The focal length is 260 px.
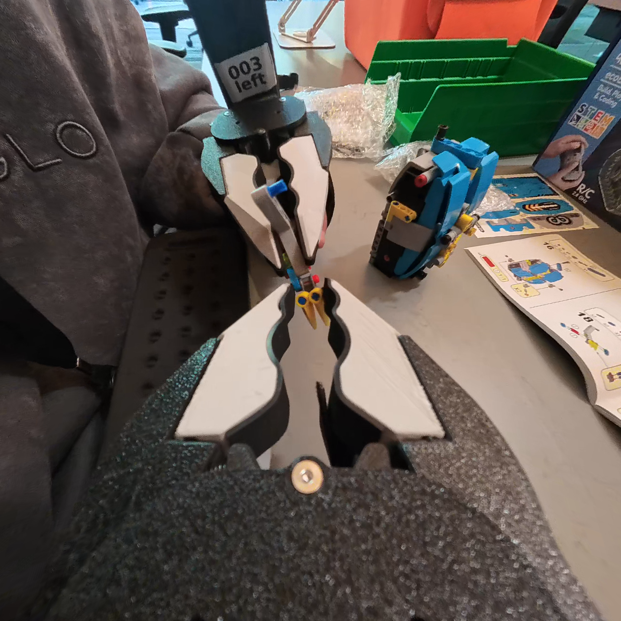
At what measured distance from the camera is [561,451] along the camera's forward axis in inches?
7.41

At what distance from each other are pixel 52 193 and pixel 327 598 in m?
0.26

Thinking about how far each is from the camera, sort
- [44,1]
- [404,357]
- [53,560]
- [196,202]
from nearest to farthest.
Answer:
[404,357] → [53,560] → [44,1] → [196,202]

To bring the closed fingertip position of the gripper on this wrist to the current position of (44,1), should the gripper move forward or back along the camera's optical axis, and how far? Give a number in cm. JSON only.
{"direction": "forward", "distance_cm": 2.8}

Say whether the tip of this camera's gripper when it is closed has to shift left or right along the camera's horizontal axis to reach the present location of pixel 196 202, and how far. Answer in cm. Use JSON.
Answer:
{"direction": "left", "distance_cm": 12.5}

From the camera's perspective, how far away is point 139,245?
9.96 inches

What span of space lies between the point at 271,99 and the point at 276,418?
23.7 cm

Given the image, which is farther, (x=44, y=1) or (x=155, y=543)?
(x=44, y=1)

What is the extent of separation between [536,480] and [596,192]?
386 millimetres

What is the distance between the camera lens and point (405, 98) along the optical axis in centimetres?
49.1

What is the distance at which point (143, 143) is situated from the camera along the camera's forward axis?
276mm

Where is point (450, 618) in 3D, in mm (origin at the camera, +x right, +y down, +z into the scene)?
(19, 43, 36)

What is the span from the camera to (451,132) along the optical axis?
0.37 meters

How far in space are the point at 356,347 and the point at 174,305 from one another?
191 millimetres

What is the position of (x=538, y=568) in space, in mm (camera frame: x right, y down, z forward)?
(38, 43, 43)

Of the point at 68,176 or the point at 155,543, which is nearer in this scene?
the point at 155,543

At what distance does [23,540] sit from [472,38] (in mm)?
779

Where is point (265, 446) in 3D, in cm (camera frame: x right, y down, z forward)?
(-1.3, 3.9, 7.5)

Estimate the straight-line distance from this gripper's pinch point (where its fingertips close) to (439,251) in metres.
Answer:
0.15

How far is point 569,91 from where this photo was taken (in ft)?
1.16

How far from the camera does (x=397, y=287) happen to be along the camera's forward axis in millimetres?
271

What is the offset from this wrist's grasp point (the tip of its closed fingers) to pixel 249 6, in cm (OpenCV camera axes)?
(-3.5, -16.5, 0.2)

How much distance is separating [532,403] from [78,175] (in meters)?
0.39

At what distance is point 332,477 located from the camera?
51 millimetres

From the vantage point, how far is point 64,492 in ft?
0.57

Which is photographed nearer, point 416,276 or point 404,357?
point 404,357

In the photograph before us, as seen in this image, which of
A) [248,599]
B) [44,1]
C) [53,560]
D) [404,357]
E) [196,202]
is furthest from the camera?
[196,202]
